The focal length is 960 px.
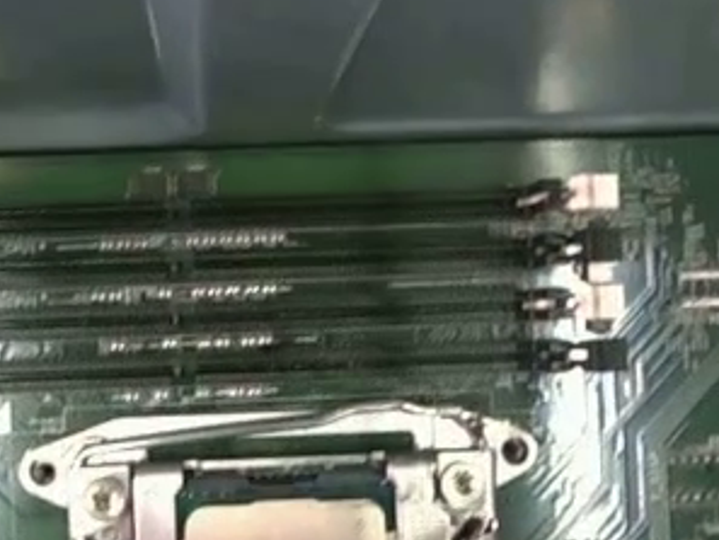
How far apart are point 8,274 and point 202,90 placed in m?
0.058

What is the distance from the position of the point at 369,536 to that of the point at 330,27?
0.100 meters

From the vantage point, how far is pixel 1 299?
18.3 cm

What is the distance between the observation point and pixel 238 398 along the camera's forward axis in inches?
7.47

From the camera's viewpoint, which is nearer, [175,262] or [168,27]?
[168,27]

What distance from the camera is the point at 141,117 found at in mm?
177

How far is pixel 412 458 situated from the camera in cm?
18.9

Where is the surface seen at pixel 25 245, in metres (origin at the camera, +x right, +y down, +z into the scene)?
(-0.066, -0.005, 0.185)

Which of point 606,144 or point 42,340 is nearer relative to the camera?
point 42,340

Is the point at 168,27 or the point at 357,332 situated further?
the point at 357,332

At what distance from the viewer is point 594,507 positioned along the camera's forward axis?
20.1 cm

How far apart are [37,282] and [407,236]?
74mm

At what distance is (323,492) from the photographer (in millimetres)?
186

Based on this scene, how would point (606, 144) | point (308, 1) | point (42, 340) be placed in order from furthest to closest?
1. point (606, 144)
2. point (42, 340)
3. point (308, 1)

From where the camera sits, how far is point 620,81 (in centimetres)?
17.0

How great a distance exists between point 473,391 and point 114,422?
7.2 centimetres

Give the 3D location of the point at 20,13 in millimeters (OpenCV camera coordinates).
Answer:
(-44, -34, 122)

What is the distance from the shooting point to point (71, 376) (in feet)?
0.607

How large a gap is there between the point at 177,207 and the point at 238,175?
0.045 feet

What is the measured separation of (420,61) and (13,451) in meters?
0.108

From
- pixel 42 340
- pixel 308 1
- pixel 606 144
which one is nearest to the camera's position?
pixel 308 1

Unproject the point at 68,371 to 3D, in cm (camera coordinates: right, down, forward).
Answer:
(-5.8, 2.0, 18.5)

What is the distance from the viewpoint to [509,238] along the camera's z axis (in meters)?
0.198
